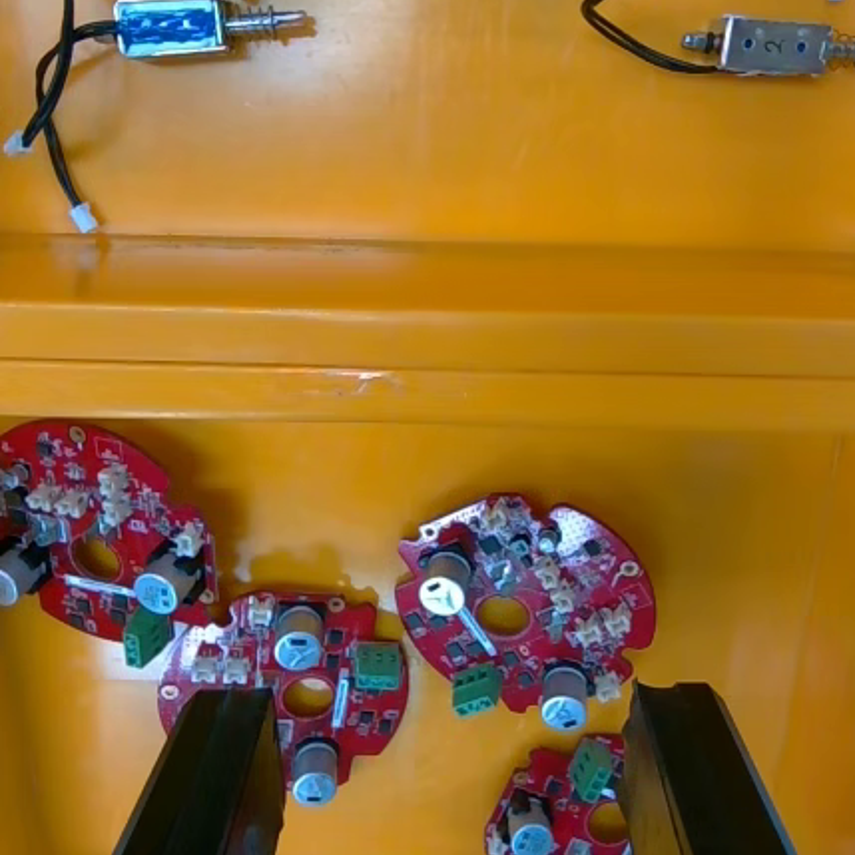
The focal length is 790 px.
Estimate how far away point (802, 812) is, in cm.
29.2
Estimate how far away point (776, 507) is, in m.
0.273
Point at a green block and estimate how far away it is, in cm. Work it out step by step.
Position in the image: (144, 636)
Endpoints: (123, 631), (162, 647)
Span in pixels = √((162 − 123)² + (647 − 631)²) = 42 px
True span ≈ 1.5 cm
Distance = focal length × true span ÷ span in pixels = 790 × 1.5 ÷ 42 = 28.2 cm
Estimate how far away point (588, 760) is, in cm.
29.7
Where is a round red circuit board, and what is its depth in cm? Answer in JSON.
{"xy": [64, 491], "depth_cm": 26.2}
